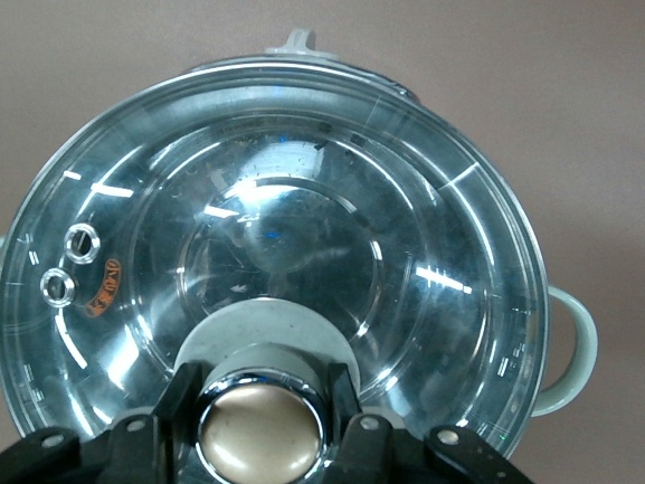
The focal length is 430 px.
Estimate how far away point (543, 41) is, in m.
0.293
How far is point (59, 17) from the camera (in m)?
0.289
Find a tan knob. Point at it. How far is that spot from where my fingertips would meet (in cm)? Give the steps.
Where the fingertips would meet: pixel (263, 386), depth ≈ 16.4 cm
Tan knob: pixel (262, 435), depth ≈ 13.1 cm
Ahead = object depth − fingertip depth = 13.1 − 16.4 = -3.3 cm
Right of the fingertips ≈ 0.2 cm
Down from the fingertips ≈ 0.2 cm
Total distance = √(ahead² + right² + down²) = √((-3.3)² + 0.2² + 0.2²) = 3.3 cm
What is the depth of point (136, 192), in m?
0.192
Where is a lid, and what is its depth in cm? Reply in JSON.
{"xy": [265, 228], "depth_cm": 20.3}
